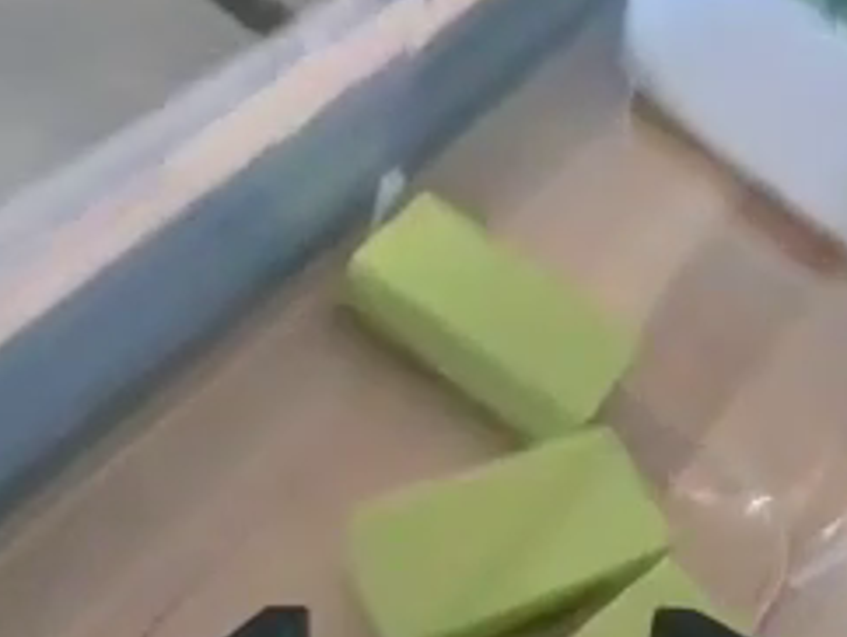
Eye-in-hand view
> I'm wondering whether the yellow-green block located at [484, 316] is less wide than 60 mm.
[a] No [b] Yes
b
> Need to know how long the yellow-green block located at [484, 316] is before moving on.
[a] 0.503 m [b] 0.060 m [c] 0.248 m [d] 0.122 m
b
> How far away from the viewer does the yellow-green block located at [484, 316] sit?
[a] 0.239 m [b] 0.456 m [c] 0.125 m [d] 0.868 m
a
